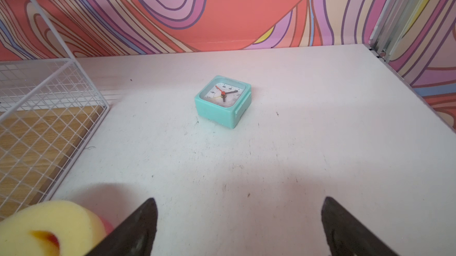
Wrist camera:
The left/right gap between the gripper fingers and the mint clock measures 15 millimeters left.
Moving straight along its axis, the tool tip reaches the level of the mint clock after 142 millimeters.
